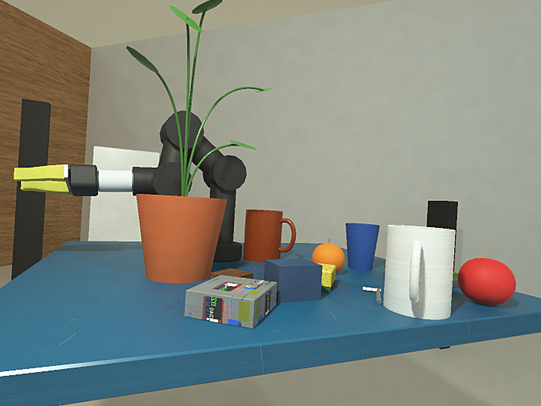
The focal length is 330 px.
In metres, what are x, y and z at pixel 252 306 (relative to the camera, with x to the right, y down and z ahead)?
(-0.018, 0.105, 0.336)

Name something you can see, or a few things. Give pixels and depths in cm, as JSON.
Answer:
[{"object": "block", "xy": [294, 279], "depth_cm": 43.8}, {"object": "box", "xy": [231, 300], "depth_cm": 34.3}, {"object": "cup", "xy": [361, 245], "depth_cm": 68.7}, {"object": "mug", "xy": [265, 235], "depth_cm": 71.7}]

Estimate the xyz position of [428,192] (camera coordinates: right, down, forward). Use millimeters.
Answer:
(1257, -80, 2634)

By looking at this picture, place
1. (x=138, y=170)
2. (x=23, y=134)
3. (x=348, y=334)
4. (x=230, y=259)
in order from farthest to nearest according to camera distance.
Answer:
(x=23, y=134) → (x=230, y=259) → (x=138, y=170) → (x=348, y=334)

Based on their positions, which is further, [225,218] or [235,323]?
[225,218]

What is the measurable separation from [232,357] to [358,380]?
139.6 cm

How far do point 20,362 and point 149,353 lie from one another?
90mm

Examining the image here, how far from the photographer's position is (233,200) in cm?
72.4

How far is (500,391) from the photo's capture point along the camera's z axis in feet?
4.724

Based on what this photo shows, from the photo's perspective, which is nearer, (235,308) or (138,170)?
(235,308)

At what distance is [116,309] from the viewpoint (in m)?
0.371

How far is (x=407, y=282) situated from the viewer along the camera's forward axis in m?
0.410

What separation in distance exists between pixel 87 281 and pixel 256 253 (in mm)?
336

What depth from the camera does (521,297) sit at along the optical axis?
0.537 meters

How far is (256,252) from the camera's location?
718 millimetres

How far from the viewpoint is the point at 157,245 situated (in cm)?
49.3

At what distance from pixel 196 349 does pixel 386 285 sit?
0.878 ft

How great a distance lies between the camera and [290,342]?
0.314 meters
